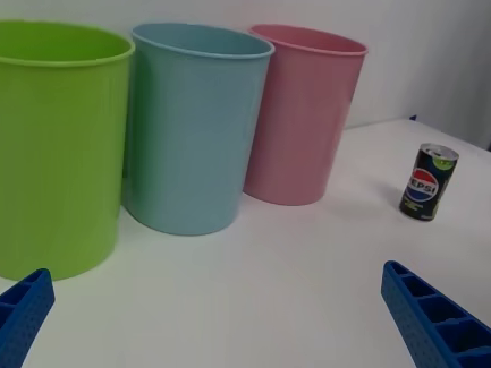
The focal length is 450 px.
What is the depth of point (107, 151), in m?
0.410
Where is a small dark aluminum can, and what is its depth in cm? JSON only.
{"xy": [429, 182], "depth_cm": 61.9}
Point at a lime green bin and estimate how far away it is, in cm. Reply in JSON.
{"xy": [34, 140], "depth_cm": 36.6}
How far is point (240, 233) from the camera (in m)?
0.549
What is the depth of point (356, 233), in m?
0.589
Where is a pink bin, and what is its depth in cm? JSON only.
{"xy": [303, 112], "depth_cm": 56.7}
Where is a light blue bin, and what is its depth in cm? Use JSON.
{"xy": [193, 123], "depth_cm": 46.4}
